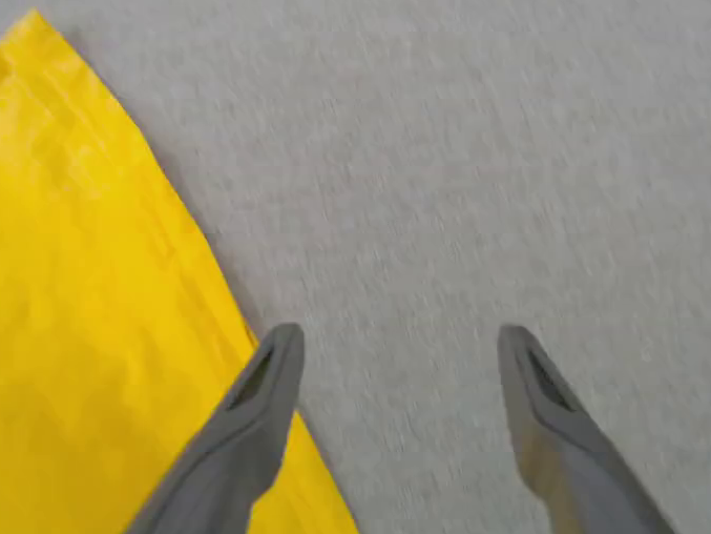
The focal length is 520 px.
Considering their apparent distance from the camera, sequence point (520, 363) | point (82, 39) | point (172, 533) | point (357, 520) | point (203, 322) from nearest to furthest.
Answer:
point (172, 533) < point (520, 363) < point (357, 520) < point (203, 322) < point (82, 39)

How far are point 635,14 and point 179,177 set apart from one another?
0.211m

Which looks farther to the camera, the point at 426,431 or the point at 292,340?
the point at 426,431

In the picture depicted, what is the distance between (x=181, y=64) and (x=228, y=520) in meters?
0.222

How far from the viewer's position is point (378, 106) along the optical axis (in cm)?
22.0

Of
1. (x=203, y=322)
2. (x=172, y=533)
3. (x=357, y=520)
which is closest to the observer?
(x=172, y=533)

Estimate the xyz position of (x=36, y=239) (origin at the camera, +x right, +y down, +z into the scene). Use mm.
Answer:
(-127, -11, 217)

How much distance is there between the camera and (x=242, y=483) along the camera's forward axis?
0.270 ft

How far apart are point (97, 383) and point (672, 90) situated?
24.9cm

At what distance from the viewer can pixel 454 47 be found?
22.6cm

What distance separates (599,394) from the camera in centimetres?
16.8

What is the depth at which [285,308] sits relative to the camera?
19.3 centimetres

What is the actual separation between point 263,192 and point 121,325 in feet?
0.237

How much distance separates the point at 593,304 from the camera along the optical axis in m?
0.177

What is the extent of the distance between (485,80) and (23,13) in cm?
24.3

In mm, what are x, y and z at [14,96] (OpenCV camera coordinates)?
(-153, -77, 245)

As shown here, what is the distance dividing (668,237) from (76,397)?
0.220m

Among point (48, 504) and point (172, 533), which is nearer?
point (172, 533)

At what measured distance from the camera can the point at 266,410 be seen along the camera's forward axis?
0.088 meters

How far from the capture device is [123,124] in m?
0.232

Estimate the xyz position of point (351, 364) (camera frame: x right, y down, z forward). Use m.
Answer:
(-0.001, 0.035, 0.185)

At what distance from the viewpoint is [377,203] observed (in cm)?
20.3
